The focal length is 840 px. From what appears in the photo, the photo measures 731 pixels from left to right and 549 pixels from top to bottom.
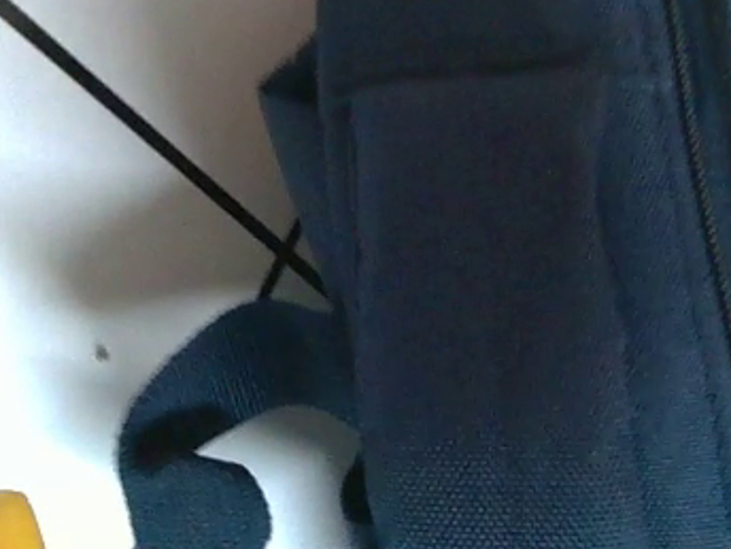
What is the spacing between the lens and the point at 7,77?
16.0 centimetres

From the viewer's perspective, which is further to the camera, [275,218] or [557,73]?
[275,218]

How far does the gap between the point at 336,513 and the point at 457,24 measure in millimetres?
151

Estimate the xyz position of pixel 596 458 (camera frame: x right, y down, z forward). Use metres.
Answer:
(0.033, 0.026, 0.118)

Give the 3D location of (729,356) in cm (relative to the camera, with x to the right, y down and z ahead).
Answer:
(5.2, 1.2, 11.7)

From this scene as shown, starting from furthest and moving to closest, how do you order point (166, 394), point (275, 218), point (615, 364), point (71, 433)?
point (275, 218) > point (71, 433) > point (166, 394) > point (615, 364)

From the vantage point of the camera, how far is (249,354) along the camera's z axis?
0.164m

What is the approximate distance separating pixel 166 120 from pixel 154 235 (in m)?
0.025

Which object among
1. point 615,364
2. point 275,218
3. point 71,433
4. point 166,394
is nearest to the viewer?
point 615,364

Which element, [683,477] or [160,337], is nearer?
[683,477]

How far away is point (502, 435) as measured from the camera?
0.394 feet

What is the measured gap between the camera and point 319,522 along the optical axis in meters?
0.230

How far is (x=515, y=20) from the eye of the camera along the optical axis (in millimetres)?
126

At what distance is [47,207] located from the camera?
169mm

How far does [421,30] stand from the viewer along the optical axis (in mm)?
132

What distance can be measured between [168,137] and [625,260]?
109mm

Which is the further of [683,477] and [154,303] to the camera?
[154,303]

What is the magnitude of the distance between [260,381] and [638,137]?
86 millimetres

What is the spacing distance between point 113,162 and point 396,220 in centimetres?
7.7

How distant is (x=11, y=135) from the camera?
16.2 centimetres

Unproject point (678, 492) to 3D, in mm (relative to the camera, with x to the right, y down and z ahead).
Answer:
(45, 32, 120)

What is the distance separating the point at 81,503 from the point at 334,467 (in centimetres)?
7.4

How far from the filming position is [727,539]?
11.9 cm
